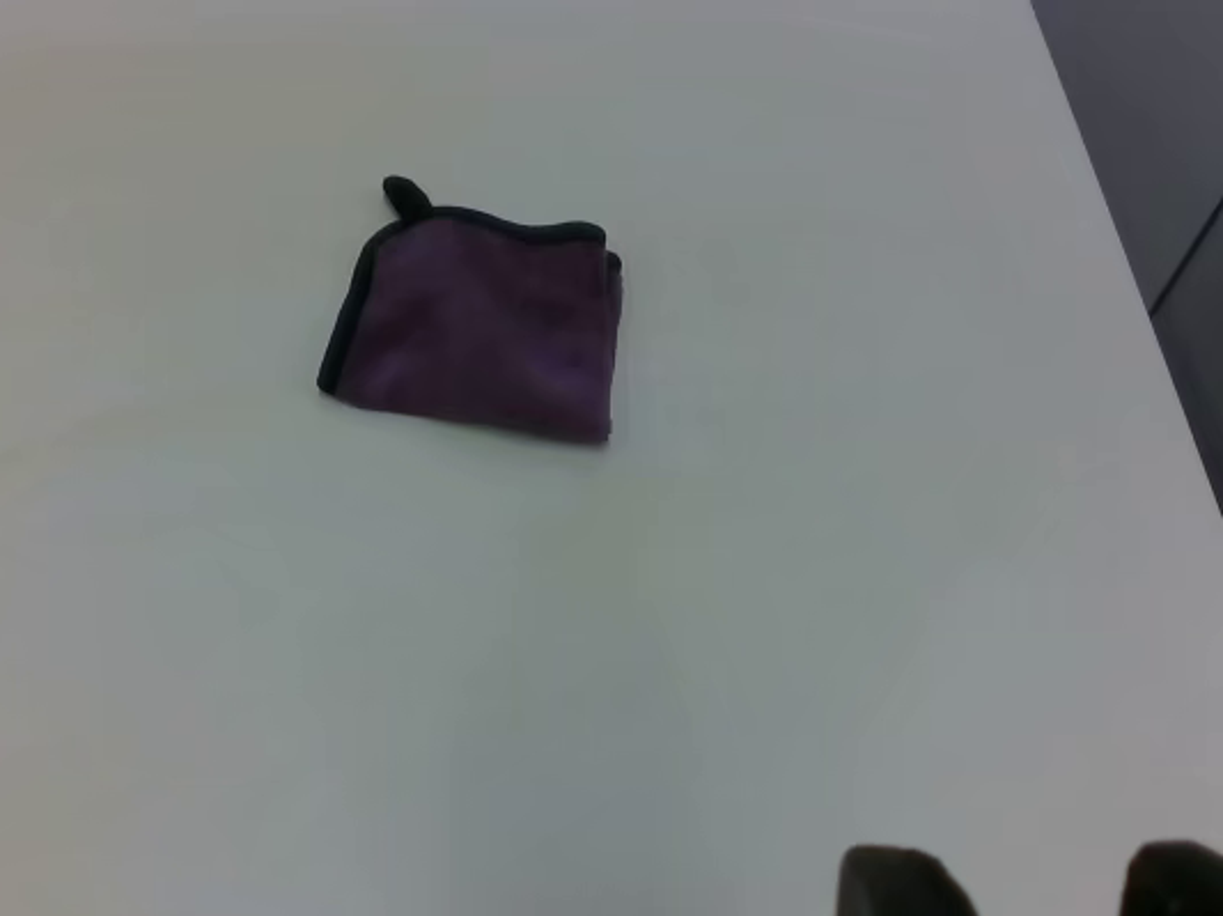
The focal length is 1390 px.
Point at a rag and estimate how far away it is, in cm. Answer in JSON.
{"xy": [476, 331], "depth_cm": 59.1}
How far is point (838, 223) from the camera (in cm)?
66.3
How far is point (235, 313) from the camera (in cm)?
61.4
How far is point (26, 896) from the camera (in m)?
0.479
